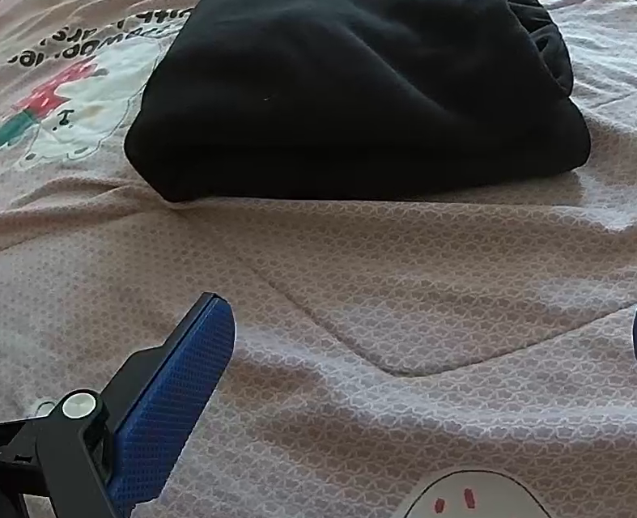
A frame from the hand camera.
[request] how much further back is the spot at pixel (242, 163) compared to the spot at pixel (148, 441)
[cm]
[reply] 12.3
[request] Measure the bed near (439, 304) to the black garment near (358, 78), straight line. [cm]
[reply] 9.2
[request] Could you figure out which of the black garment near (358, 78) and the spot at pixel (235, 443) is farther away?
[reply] black garment near (358, 78)
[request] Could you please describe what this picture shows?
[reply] The picture shows a folded black fabric item resting on a wrinkled, light-coloured bed covering with printed cartoon designs, with a black and blue gripper finger in the foreground.
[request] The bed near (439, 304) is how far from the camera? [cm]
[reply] 16.8
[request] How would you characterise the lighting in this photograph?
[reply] The lighting is soft and somewhat dim, with gentle shadows along the folds of the fabric.
